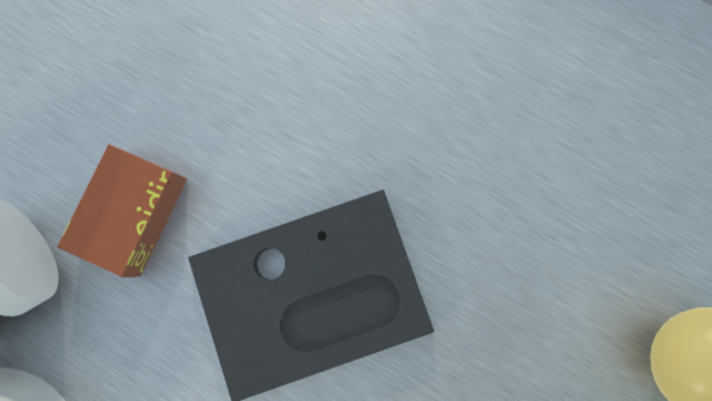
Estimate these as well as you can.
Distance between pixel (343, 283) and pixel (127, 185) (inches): 5.0
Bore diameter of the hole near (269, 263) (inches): 0.7
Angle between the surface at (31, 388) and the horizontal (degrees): 90
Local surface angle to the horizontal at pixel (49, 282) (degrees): 90
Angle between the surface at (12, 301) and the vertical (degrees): 25
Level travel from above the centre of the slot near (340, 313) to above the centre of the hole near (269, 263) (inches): 1.9
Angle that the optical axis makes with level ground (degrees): 83
